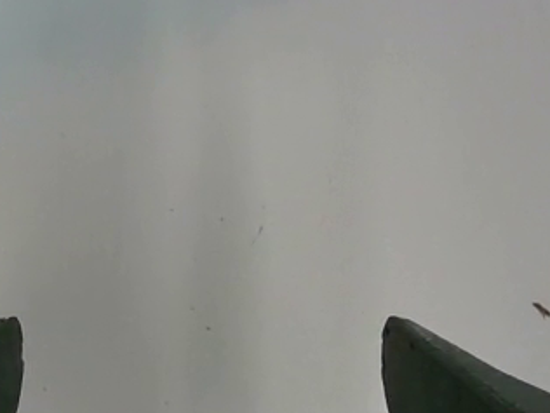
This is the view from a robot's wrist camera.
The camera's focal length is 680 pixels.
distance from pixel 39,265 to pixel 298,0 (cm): 21
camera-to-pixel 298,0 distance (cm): 41
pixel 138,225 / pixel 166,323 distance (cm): 6
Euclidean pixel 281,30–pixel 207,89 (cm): 5
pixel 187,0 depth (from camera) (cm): 41
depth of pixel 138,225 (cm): 37
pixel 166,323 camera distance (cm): 35
